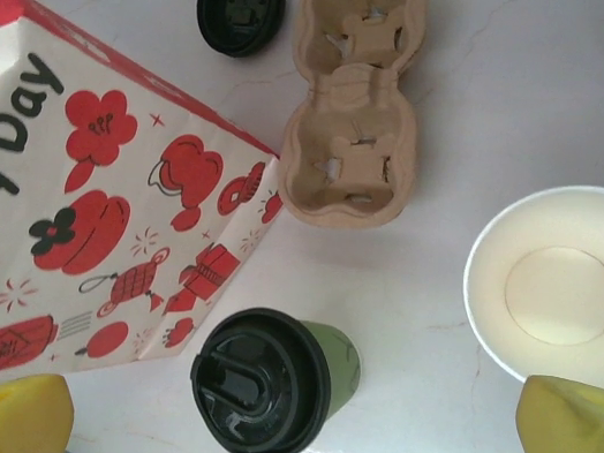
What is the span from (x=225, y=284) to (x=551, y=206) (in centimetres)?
27.7

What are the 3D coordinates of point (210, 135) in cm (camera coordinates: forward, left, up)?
(28.5, 5.8, 5.7)

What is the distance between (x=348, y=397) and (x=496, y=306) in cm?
12.6

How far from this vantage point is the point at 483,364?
0.31 m

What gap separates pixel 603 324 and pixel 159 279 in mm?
289

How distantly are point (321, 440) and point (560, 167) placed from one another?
0.880ft

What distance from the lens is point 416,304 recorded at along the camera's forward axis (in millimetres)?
340

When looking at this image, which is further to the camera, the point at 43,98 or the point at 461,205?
the point at 461,205

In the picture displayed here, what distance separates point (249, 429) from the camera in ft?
0.82

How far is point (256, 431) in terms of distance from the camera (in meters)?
0.25

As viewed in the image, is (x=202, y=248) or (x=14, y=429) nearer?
(x=14, y=429)

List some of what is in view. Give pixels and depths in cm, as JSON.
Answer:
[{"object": "brown cup tray", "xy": [360, 134], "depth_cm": 36.4}, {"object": "open cup", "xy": [561, 295], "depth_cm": 28.0}, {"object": "lidded cup", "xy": [262, 382], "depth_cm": 25.1}]

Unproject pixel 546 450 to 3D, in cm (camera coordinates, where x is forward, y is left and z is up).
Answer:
(8.5, -4.6, -4.2)

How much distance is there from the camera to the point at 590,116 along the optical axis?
1.020 ft

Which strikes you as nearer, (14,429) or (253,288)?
(14,429)

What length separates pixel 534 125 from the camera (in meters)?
0.33

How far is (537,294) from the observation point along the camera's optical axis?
0.29 metres

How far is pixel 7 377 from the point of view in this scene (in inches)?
10.57
